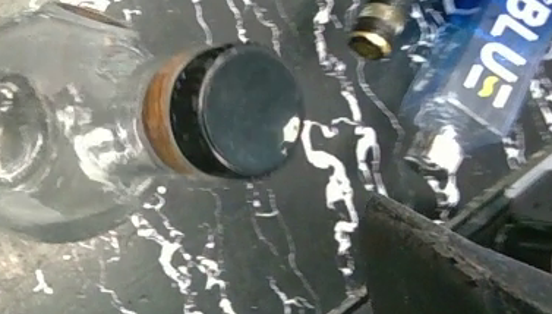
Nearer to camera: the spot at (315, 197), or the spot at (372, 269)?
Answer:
the spot at (372, 269)
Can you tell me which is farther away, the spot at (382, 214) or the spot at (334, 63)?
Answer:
the spot at (334, 63)
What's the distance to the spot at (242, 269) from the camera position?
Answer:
around 0.433 m
